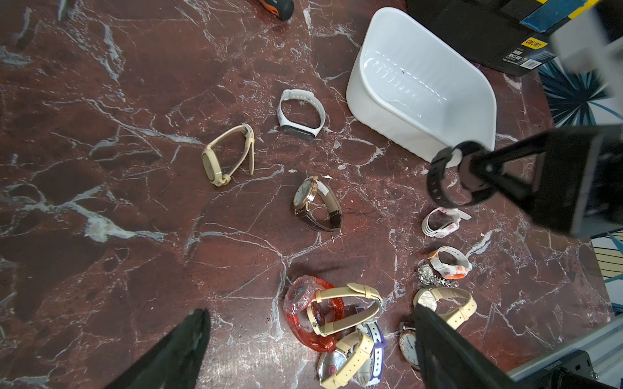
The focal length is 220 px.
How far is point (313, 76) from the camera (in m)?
0.327
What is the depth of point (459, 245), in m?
0.359
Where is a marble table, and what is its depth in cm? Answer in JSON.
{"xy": [101, 168], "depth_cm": 21.8}
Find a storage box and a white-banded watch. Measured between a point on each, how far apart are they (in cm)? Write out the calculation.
Storage box: at (380, 117), depth ≈ 30.1 cm
White-banded watch: at (299, 115), depth ≈ 30.5 cm
Gap in the image plane ≈ 11.2 cm
Depth gap = 30.5 - 30.1 = 0.4 cm
Distance = sqrt(gap in the image plane^2 + depth gap^2) = sqrt(11.2^2 + 0.4^2) = 11.2 cm
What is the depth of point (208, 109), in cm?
26.5
